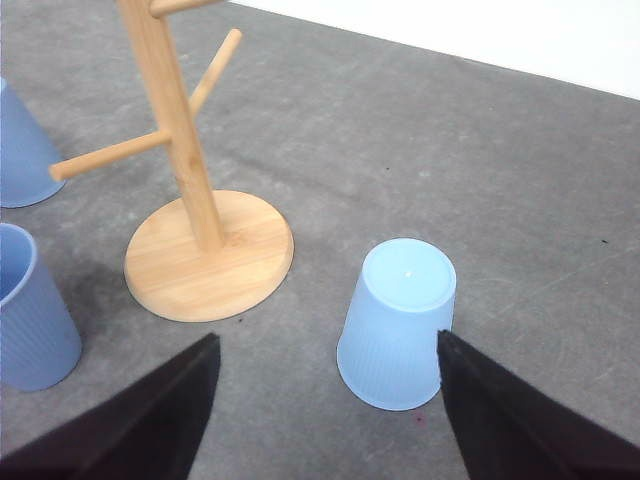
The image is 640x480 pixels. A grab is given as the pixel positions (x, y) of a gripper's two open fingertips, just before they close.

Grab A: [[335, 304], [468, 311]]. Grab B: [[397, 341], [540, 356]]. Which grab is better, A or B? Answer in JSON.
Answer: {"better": "A", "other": "finger_hits_object"}

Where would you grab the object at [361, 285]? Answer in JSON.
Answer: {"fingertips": [[338, 295], [465, 326]]}

